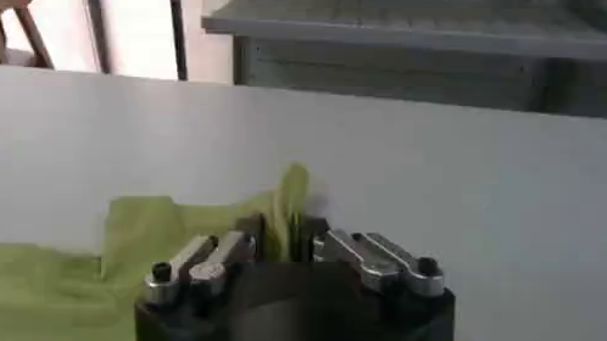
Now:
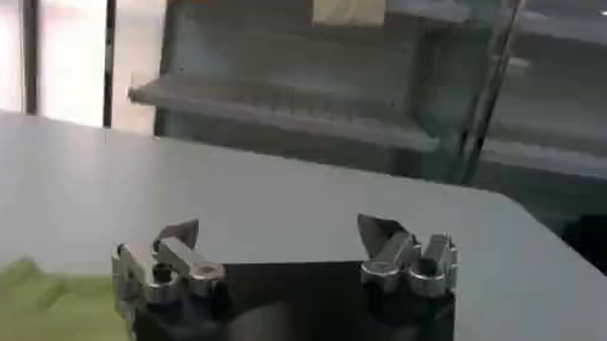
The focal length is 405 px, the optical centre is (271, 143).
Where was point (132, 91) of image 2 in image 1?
[204, 20]
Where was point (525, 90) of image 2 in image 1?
out of view
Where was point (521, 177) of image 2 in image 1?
out of view
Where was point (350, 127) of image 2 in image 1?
[496, 37]
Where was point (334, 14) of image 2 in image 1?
out of view
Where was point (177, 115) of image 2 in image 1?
[258, 41]
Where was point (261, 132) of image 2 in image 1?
[360, 52]
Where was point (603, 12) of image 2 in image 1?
out of view
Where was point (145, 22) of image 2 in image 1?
out of view
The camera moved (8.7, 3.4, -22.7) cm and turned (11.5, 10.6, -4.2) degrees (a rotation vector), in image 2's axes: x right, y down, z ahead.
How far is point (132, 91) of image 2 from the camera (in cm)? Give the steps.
Match in image 1: (204, 20)
Lens distortion: small
Corrected for the turn = (204, 20) rotated by (-11.5, -10.6, 4.2) degrees = (135, 94)
Parallax in x = 135 - 132 = 3 px, too small to triangulate
Depth ~ 117.9 cm
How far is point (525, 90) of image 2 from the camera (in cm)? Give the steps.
Match in image 1: out of view, so can't triangulate
Depth ~ 142.1 cm
